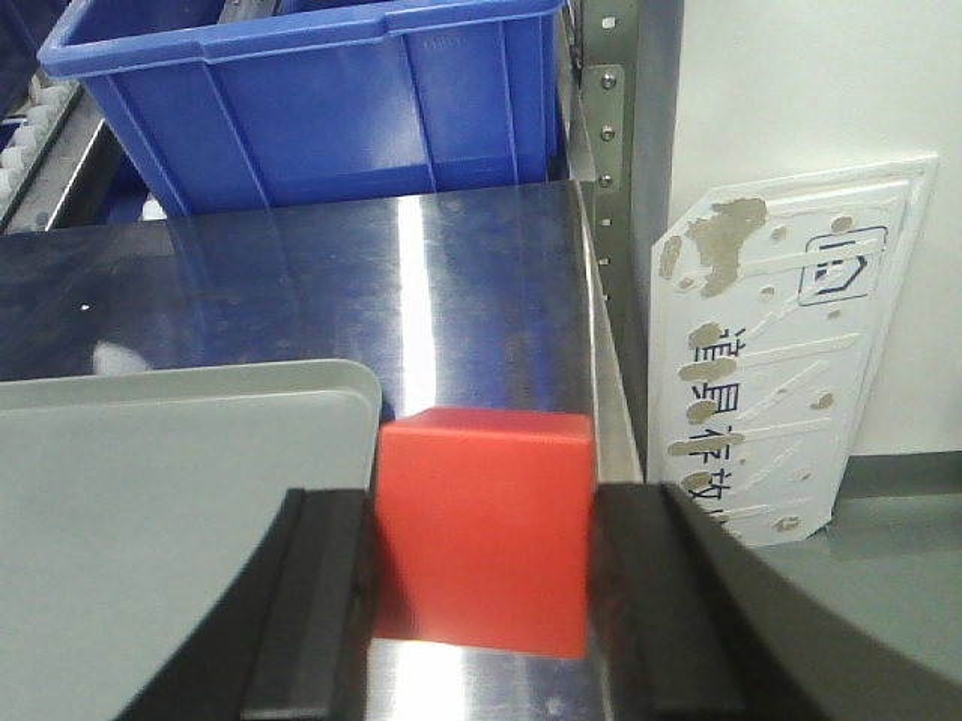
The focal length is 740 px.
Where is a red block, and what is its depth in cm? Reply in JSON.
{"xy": [483, 488], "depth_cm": 10.9}
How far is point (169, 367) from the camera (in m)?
0.466
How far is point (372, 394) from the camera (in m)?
0.410
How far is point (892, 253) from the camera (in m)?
0.899
